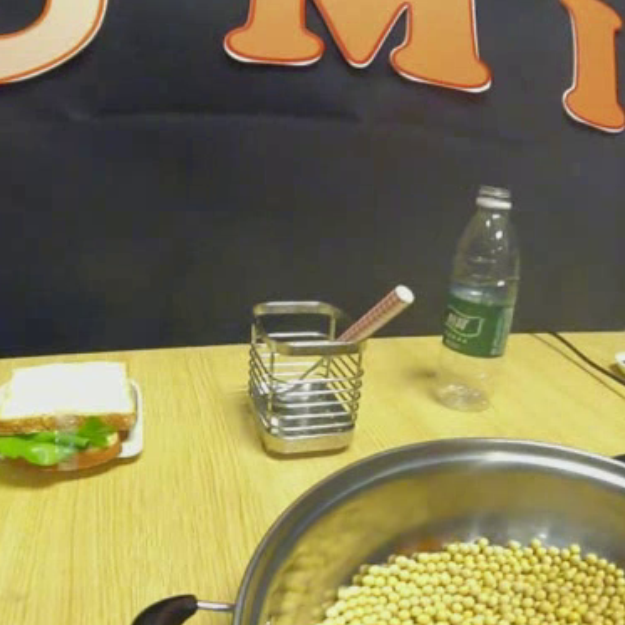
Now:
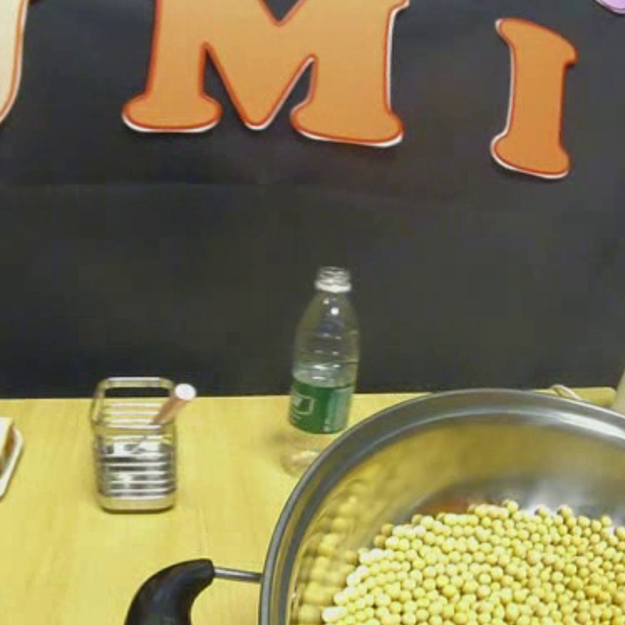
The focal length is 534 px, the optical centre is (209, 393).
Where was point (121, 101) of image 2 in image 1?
[221, 31]
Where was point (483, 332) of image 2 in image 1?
[565, 278]
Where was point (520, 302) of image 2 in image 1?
[594, 249]
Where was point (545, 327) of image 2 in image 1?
[615, 275]
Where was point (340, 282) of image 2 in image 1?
[502, 199]
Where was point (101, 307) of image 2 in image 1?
[192, 250]
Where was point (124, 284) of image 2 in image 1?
[219, 224]
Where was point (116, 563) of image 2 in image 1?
hidden
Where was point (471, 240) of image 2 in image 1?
[551, 187]
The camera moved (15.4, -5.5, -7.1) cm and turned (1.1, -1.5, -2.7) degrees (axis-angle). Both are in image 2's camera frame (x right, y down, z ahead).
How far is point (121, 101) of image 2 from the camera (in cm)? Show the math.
Match in image 1: (221, 31)
Lens distortion: too large to triangulate
Depth ≈ 56.7 cm
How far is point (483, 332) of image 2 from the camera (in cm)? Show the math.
Match in image 1: (565, 278)
Lens distortion: too large to triangulate
Depth ≈ 72.5 cm
